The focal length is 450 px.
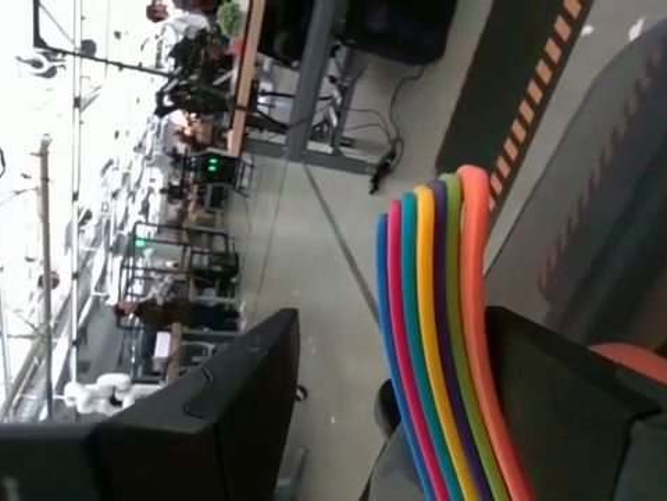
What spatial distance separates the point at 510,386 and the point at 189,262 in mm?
5238

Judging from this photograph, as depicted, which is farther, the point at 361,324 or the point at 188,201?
the point at 188,201

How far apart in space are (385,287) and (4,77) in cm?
461.0

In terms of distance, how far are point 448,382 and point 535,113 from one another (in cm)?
150.6

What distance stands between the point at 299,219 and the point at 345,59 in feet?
5.468

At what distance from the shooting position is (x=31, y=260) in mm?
4313

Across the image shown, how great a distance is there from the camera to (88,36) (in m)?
3.746

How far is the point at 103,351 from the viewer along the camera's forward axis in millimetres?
4709

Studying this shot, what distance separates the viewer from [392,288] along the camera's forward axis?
3.94 inches

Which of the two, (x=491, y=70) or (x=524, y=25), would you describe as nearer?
(x=524, y=25)

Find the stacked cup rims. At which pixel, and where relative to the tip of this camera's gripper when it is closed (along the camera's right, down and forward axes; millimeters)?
(437, 334), offset (8, -2, -15)

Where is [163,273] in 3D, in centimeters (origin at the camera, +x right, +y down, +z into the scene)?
(-183.3, 24.9, 491.4)

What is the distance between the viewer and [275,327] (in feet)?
0.303

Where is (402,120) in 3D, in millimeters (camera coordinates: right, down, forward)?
(349, -656, 2269)

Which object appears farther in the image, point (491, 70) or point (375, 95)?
point (375, 95)

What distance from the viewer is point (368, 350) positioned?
7.782 feet

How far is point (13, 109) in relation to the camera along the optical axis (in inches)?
148.14

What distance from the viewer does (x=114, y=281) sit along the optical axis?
4770mm
